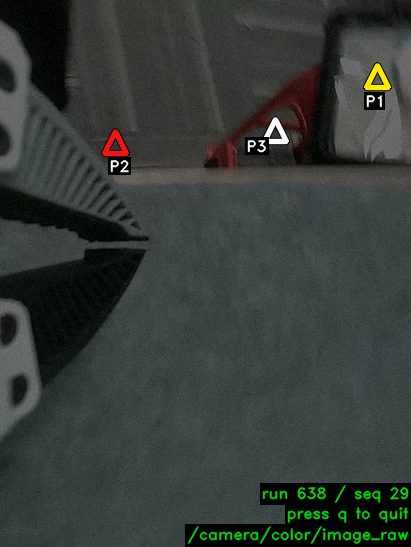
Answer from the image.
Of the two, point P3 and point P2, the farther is point P3.
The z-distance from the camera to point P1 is 70.5cm.
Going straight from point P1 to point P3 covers 72.5cm.
